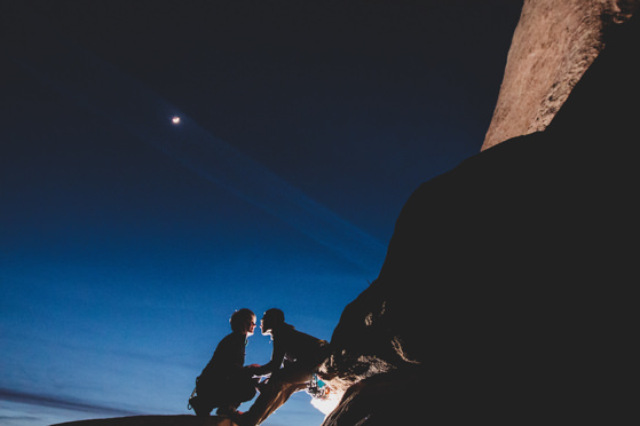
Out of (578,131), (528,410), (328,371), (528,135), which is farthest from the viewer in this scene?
(328,371)

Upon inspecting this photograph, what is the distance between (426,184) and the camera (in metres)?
4.83

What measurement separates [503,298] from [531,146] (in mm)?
1633

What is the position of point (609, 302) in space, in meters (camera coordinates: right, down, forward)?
(2.12, 0.66, 2.43)

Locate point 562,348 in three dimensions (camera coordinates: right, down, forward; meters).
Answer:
(1.89, 1.06, 2.59)

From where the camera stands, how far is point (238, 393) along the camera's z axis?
22.8 ft

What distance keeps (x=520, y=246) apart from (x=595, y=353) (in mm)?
1179

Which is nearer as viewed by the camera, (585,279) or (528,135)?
(585,279)

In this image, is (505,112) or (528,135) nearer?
(528,135)

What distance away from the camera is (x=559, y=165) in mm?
3178

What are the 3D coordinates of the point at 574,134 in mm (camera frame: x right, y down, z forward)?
(2335, -699, 3140)

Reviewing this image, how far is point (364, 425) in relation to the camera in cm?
359

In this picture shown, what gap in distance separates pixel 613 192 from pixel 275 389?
6615 millimetres

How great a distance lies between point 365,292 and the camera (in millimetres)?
5970

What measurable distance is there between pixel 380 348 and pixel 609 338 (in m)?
3.23

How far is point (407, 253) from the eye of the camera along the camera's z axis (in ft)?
15.2

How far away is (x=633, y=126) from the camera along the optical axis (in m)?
2.64

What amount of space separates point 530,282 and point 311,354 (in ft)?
16.1

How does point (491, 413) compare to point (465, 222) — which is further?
point (465, 222)

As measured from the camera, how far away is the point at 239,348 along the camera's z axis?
290 inches

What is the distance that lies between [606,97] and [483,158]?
133 centimetres

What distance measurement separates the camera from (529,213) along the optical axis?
3347mm

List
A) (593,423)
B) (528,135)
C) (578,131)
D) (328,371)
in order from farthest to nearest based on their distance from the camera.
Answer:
1. (328,371)
2. (528,135)
3. (578,131)
4. (593,423)
